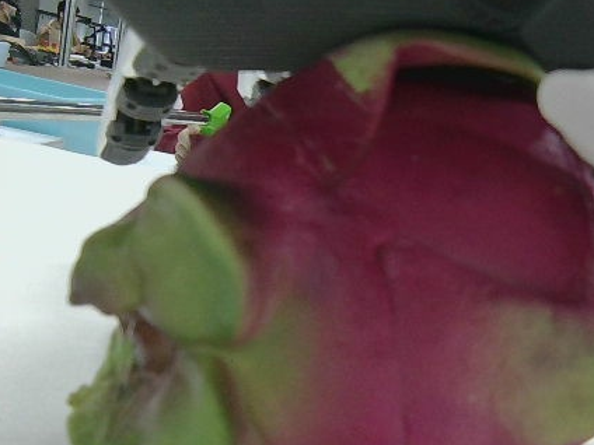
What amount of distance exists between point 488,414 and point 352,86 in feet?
0.188

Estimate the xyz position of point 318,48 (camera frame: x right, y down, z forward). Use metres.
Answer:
(0.003, -0.024, 0.089)

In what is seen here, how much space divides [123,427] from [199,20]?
0.228 feet

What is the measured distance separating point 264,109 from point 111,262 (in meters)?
0.032

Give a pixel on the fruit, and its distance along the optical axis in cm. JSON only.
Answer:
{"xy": [416, 326], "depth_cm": 9.7}

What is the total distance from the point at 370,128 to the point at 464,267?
0.085ft

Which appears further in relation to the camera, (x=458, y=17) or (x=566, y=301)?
(x=566, y=301)

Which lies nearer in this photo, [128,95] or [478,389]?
[478,389]

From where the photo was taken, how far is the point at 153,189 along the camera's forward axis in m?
0.096

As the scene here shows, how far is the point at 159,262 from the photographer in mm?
95

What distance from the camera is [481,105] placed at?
0.098 metres

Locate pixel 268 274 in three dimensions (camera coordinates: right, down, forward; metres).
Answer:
(-0.004, 0.007, 0.092)

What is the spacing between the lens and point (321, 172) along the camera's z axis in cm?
9.4

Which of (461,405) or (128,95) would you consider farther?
(128,95)

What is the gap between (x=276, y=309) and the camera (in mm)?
95

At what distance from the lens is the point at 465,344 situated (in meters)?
0.099

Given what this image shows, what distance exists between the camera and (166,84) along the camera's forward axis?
176mm

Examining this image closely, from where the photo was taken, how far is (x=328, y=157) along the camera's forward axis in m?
0.093
